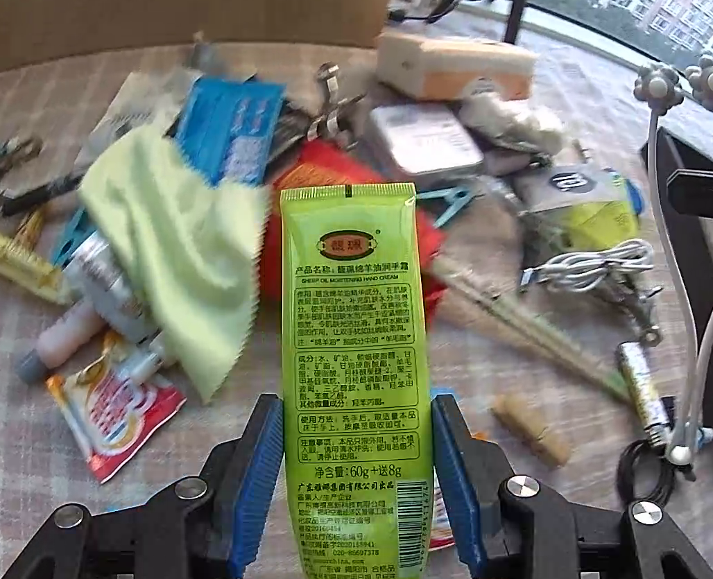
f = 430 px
Would you say the point at <116, 26> or the point at <640, 118> is farther from the camera? Reply in plain English.
the point at <640, 118>
How much extra distance from the camera does the point at <680, 184> have compared with the point at <229, 469>? A rough figure will do. Reply in plain English.
The point at <680, 184> is farther by 6 centimetres.
distance camera the point at <82, 68>
A rough figure will do. Reply in plain English.
About 29 centimetres.
ok so the point at <231, 322> and the point at <638, 361>, which one is further away from the camera in this shot
Reply in plain English.
The point at <638, 361> is the farther one.
